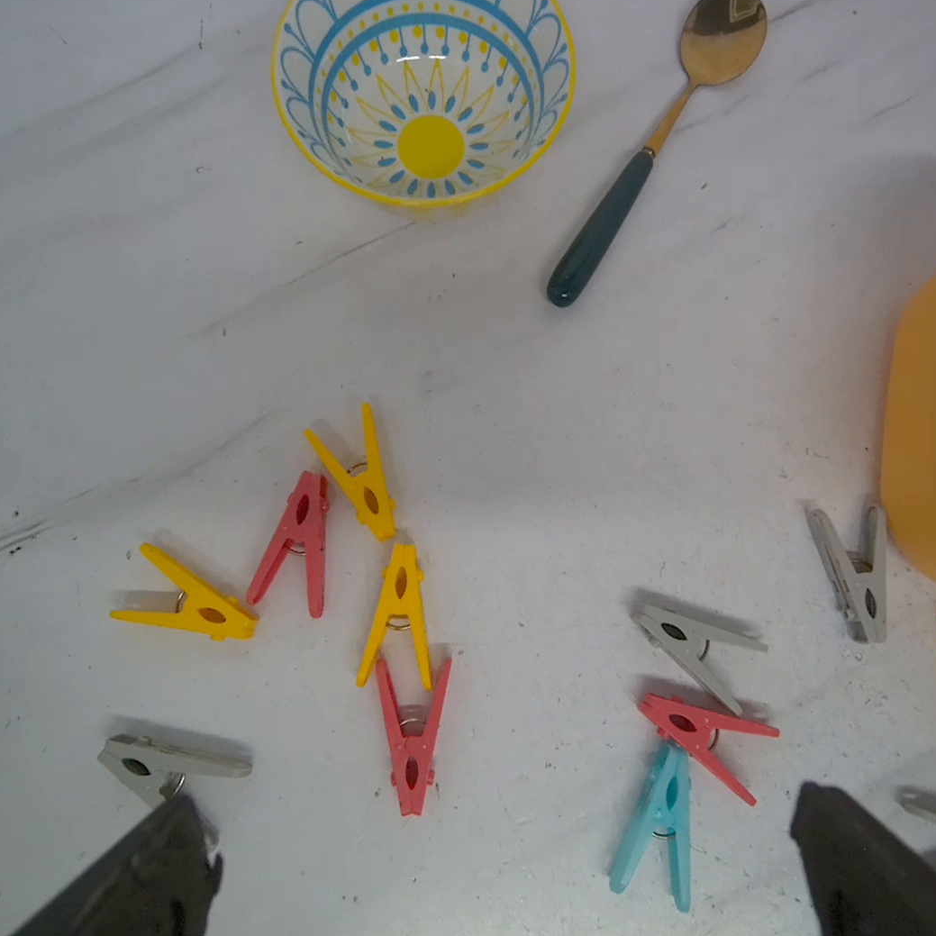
What's the distance to the gold spoon from the camera position? (in millimeters)

Approximately 288 millimetres.

What's the distance to the grey clothespin from the camera position? (in millimeters)

Approximately 257 millimetres.

What's the distance to the patterned bowl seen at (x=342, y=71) from the camera position? (in millimeters)

Approximately 267 millimetres.

Where does the gold spoon sit, left or right, with respect to the gripper?

Right.

how far is the grey clothespin off the gripper centerline, left or right? (in millimeters)

Right 156 millimetres.

